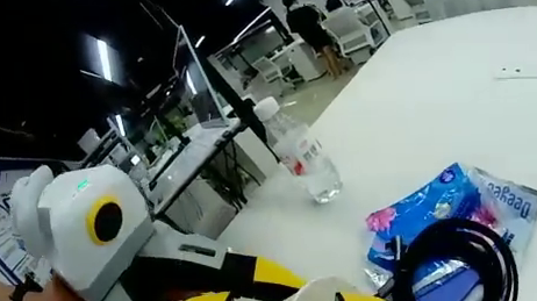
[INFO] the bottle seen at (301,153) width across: 5.2 centimeters.
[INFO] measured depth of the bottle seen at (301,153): 32.2 centimeters.
